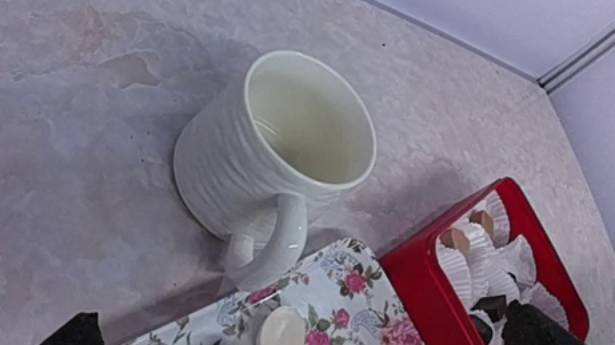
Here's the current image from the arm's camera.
Say the red box at pixel (438, 313) is blown rightward. Does it drift toward the middle or the edge of the image?
the edge
Gust hitting the red box at pixel (438, 313) on its outward-facing side: would it move left or right in the photo?
left
